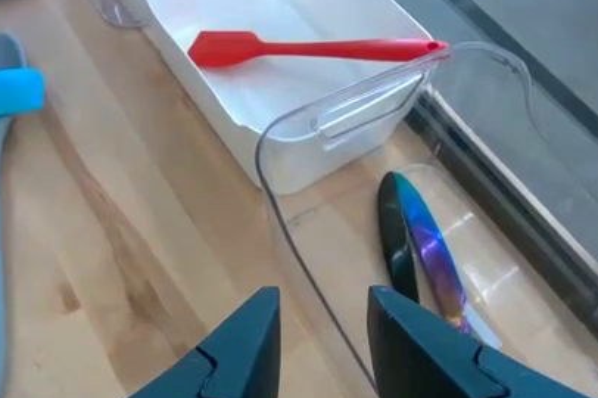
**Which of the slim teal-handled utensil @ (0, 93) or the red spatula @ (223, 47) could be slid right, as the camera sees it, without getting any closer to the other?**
The red spatula.

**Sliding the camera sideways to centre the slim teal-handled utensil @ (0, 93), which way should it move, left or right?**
Left.

